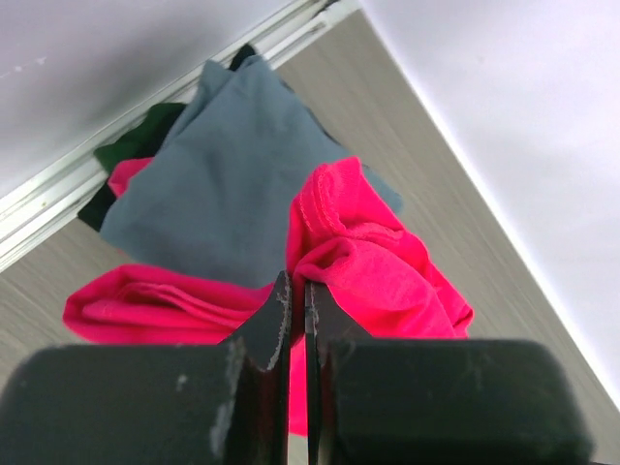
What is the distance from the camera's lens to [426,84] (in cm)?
58.9

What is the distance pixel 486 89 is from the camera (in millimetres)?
526

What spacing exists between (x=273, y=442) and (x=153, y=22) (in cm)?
34.3

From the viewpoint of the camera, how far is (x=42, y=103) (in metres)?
0.292

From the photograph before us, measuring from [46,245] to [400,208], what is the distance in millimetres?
382

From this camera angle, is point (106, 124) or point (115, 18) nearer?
point (115, 18)

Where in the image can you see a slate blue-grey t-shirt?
(213, 184)

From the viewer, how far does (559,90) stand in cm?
46.2

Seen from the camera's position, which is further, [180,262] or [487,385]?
[180,262]

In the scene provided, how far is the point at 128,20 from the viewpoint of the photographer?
27.8 centimetres

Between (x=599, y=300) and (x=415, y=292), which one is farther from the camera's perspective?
(x=599, y=300)

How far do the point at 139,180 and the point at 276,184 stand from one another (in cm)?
12.1

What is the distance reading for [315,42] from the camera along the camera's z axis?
534 mm

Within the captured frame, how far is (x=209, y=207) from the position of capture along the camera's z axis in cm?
33.1

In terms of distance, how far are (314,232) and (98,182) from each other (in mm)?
370

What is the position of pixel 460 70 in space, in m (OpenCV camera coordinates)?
(0.212, -0.233, 0.534)

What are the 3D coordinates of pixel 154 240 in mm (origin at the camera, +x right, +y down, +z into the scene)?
(-127, 5, 309)

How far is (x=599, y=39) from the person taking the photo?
401mm
